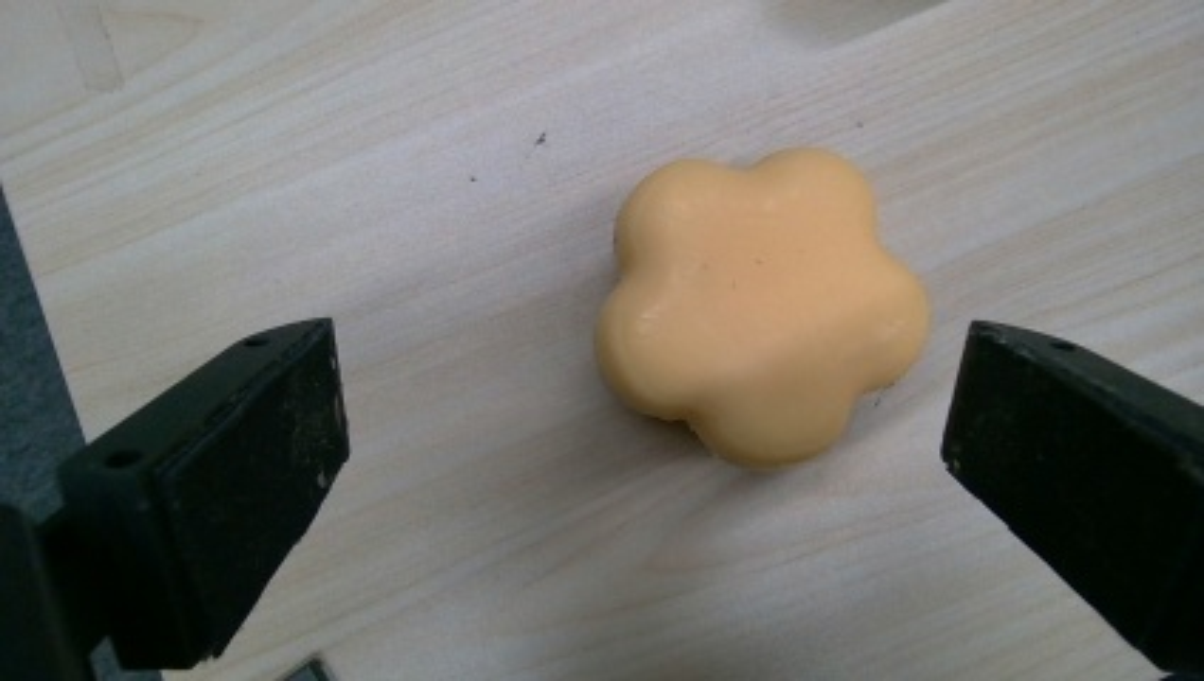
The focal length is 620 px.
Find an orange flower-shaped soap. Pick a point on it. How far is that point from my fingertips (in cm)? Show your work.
Where the fingertips would meet: pixel (657, 351), depth ≈ 11.2 cm
Orange flower-shaped soap: pixel (762, 302), depth ≈ 11.6 cm
Forward = object depth - fingertip depth = 11.6 - 11.2 = 0.4 cm
Right of the fingertips ≈ 2.0 cm
Down from the fingertips ≈ -0.9 cm
Total distance = sqrt(forward^2 + right^2 + down^2) = sqrt(0.4^2 + 2.0^2 + (-0.9)^2) = 2.2 cm
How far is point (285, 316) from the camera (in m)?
0.149
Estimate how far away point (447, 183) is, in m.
0.152
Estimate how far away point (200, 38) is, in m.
0.156
